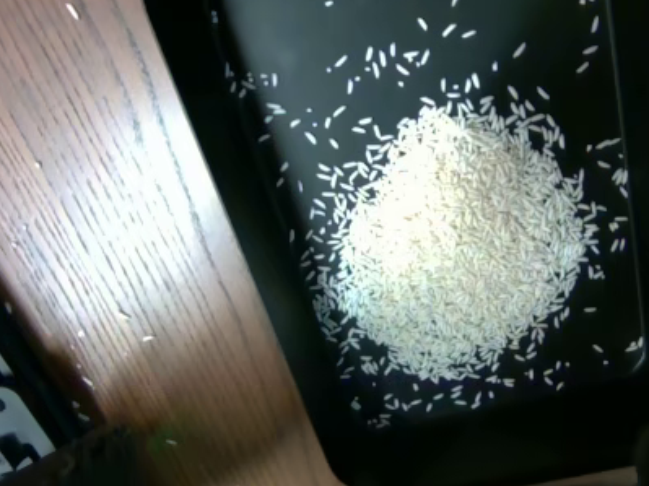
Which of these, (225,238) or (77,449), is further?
(225,238)

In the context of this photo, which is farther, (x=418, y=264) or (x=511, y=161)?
(x=418, y=264)

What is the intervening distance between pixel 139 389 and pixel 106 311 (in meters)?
0.05

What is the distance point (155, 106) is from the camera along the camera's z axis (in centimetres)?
25.6

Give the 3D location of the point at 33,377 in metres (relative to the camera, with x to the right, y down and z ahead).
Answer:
(-0.159, 0.075, 0.305)

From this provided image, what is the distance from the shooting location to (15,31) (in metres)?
0.25

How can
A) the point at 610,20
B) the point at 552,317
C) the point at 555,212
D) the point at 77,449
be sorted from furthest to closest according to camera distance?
the point at 552,317, the point at 555,212, the point at 610,20, the point at 77,449

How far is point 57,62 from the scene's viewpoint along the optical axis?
0.836ft

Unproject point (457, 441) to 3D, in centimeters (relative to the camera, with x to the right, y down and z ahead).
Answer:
(7.7, 11.4, 29.3)

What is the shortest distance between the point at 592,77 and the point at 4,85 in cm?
26.7

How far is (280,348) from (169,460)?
132 mm

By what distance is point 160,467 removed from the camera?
1.118 feet

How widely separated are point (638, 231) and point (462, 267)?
0.09m

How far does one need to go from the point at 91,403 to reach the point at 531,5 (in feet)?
1.04

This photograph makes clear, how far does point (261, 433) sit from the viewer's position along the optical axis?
0.32 m

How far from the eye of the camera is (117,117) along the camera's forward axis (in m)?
0.26

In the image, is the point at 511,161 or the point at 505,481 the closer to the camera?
the point at 511,161

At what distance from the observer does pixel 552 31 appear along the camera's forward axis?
0.22 metres

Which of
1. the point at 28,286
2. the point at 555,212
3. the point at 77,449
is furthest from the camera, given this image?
the point at 28,286

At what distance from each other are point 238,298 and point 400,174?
0.11 m

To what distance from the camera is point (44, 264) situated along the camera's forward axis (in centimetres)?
29.4

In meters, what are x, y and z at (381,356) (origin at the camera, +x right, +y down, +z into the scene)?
(0.032, 0.062, 0.286)

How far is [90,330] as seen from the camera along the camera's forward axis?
307 mm
